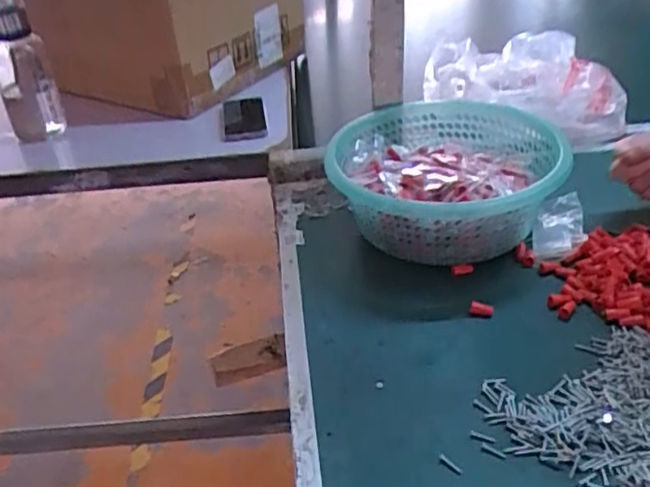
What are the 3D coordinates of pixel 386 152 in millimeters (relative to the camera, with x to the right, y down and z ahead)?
(79, -117, 822)

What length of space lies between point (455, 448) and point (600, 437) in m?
0.115

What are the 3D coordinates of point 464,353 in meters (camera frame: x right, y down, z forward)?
(0.134, 0.106, 0.612)

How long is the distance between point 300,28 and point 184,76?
412 millimetres

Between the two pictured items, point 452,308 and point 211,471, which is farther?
point 211,471

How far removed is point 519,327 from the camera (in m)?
0.627

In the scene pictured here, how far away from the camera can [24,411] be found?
1720 millimetres

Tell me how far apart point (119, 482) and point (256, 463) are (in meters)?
0.310

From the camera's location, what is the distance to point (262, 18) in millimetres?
1211

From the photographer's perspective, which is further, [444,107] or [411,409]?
[444,107]

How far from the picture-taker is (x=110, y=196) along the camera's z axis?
7.648 feet

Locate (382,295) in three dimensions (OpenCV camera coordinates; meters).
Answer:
(0.063, 0.057, 0.697)

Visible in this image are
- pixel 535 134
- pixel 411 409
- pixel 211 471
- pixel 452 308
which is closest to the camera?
pixel 411 409

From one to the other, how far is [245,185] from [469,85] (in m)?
1.451

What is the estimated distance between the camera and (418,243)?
69.6 centimetres

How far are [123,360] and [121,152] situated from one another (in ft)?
2.303

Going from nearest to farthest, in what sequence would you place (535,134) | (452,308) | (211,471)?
(452,308), (535,134), (211,471)

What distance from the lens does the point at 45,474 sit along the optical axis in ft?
4.673

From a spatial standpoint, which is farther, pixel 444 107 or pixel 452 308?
pixel 444 107

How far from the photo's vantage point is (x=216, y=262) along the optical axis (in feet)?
6.808

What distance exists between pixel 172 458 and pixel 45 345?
0.638m

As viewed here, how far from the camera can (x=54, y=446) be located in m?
1.345

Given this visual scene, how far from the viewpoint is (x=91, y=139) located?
1.267m
